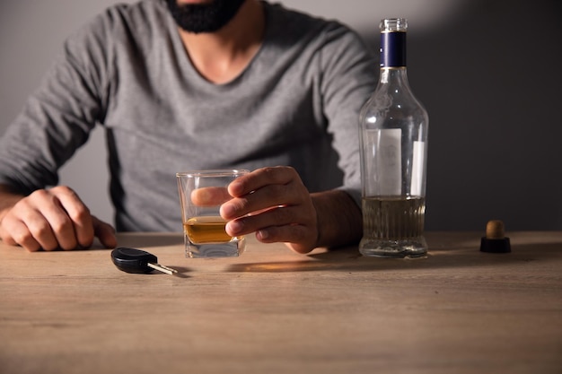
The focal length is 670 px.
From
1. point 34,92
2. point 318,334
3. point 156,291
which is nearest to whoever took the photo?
point 318,334

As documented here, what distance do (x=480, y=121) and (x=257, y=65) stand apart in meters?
0.67

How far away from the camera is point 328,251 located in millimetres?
1089

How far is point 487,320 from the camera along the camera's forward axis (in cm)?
66

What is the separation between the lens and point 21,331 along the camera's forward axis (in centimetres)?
64

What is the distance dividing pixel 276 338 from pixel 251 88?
46.8 inches

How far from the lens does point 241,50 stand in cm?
179

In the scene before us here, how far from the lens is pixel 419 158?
1.00 meters

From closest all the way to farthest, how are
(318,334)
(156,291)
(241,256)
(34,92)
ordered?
(318,334)
(156,291)
(241,256)
(34,92)

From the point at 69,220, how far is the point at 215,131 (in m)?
0.67

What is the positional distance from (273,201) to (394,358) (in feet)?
1.39

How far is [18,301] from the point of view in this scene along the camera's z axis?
0.76m

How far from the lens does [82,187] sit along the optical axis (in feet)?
6.68

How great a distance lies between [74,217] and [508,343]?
760 millimetres

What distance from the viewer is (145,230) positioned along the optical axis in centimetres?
182

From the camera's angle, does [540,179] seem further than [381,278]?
Yes

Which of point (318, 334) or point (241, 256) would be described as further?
point (241, 256)

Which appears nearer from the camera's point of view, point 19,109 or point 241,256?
point 241,256

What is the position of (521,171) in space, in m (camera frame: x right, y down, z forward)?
(0.70, -0.04, 1.95)

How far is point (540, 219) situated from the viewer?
6.42 ft

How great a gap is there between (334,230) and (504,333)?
1.58 ft

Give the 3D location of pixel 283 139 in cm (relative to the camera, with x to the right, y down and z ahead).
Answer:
(1, -12, 175)

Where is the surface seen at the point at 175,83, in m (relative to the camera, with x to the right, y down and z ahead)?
(-0.27, -0.27, 1.75)
